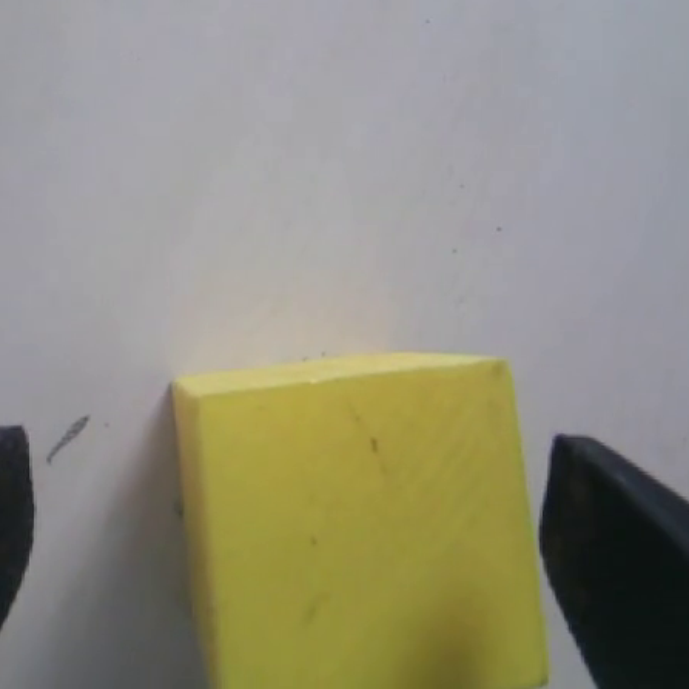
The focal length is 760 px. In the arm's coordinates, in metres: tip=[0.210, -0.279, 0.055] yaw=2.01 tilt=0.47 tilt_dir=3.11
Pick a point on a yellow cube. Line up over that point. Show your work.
Yellow cube: at (355, 521)
Where the gripper would land: (287, 475)
Offset right in the image ~ 0.012 m
Offset up in the image ~ -0.008 m
Image right, in the arm's axes = (cos(yaw), sin(yaw)) = (cos(2.01), sin(2.01)) = (-0.425, 0.905)
Image up, in the arm's axes = (-sin(yaw), cos(yaw)) = (-0.905, -0.425)
Move = offset right * image right + offset up * image up = 0.012 * (-0.425, 0.905) + (-0.008) * (-0.905, -0.425) = (0.002, 0.014) m
New position = tip + move = (0.210, -0.279) + (0.002, 0.014) = (0.212, -0.265) m
Length of the move = sqrt(0.002**2 + 0.014**2) = 0.014 m
Lined up to begin with (within 0.02 m)? 0.014 < 0.02, so yes
